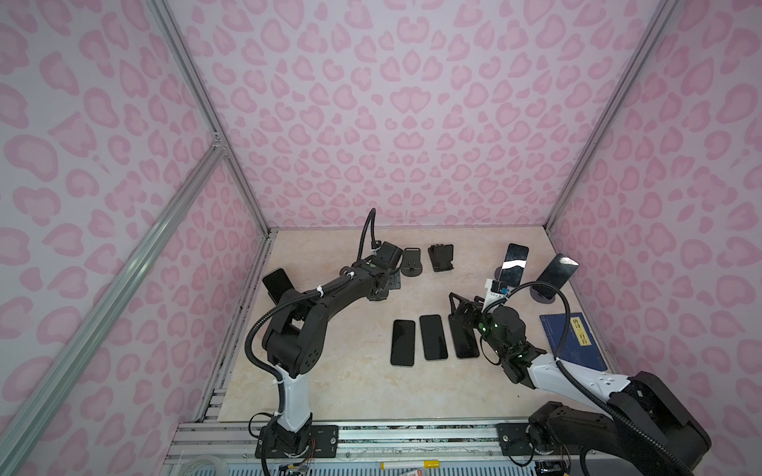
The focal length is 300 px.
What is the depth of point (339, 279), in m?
0.622
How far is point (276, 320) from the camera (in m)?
0.523
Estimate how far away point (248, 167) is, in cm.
103.6
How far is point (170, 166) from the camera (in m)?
0.752
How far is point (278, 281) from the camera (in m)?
0.897
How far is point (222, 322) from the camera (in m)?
0.978
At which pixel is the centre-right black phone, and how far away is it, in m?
(433, 335), 0.929 m
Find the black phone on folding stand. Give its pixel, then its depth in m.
(463, 335), 1.022 m
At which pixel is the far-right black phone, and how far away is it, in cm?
(558, 272), 94.2 cm
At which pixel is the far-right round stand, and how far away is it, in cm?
(538, 296), 102.6 cm
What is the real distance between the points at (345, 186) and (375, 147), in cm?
19.6
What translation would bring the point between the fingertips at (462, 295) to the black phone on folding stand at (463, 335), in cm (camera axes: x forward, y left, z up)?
16.0, -4.1, -15.9
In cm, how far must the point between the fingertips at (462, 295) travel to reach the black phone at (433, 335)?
16.7
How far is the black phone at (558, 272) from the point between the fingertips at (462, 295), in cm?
33.7
